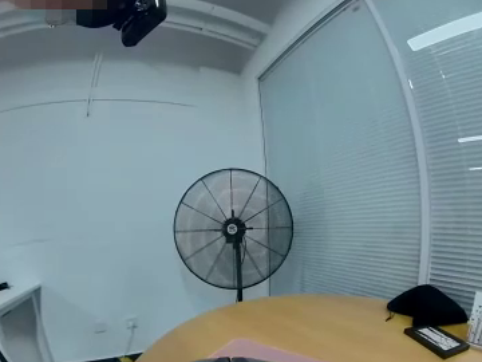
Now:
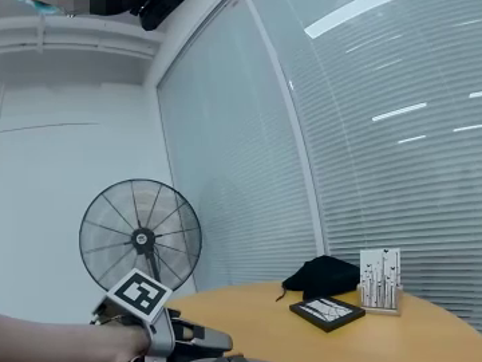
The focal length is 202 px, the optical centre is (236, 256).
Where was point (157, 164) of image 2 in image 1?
[253, 156]
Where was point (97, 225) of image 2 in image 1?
[192, 209]
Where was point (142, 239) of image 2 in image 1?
[233, 229]
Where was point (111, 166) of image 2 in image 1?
[207, 152]
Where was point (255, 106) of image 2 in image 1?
[375, 118]
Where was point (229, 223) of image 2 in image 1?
[326, 229]
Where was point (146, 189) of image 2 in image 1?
[244, 180]
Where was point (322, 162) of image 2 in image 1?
[440, 191]
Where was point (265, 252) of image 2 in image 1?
[361, 266]
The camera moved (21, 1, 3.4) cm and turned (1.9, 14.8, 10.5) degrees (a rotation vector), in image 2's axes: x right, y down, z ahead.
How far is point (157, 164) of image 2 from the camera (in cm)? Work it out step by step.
Same point in image 1: (253, 156)
Lens distortion: too large to triangulate
Depth ~ 142.4 cm
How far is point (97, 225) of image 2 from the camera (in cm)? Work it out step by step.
Same point in image 1: (192, 209)
Lens distortion: too large to triangulate
Depth ~ 103.9 cm
